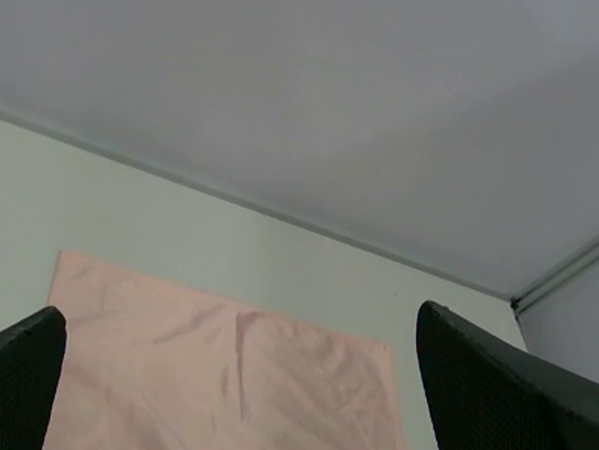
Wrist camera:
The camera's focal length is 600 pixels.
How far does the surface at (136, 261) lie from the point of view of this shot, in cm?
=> Around 75.6 cm.
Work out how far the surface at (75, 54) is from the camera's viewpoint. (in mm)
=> The surface at (75, 54) sits about 748 mm away.
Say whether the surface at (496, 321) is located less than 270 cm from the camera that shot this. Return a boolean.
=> True
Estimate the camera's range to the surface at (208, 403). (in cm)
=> Somewhere near 68.0 cm.
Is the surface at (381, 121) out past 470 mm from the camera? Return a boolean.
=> True
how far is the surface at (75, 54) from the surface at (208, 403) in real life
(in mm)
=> I get 469 mm.
